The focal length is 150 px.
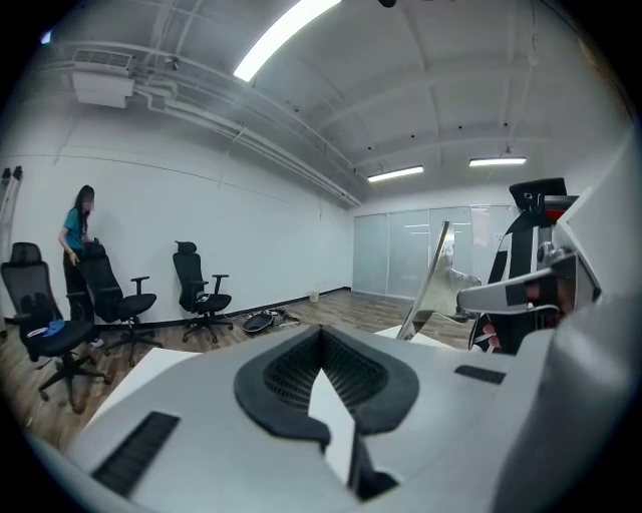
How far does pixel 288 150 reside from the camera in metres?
2.603

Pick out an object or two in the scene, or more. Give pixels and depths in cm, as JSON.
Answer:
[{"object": "clip", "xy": [433, 273], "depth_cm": 16.3}]

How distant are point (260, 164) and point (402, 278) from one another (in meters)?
4.136

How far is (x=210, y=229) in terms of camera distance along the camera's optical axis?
6.091 ft

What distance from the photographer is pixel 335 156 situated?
10.695 ft

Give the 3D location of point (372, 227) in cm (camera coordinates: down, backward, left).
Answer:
(-76.3, -422.5, -155.5)

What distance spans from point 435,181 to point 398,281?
9.152ft

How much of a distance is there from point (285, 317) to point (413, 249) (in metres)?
3.372

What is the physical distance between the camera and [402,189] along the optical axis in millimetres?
3661

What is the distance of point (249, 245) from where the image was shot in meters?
2.345

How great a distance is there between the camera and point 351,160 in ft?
11.358

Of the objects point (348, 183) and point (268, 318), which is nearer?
point (268, 318)

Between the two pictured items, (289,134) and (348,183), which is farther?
(348,183)

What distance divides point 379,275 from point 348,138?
3541mm

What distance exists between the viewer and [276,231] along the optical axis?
2.735 meters

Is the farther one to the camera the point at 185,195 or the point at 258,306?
the point at 258,306

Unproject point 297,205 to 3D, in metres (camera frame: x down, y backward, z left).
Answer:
(-1.026, -3.109, 0.458)

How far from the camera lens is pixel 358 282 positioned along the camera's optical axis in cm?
449.6
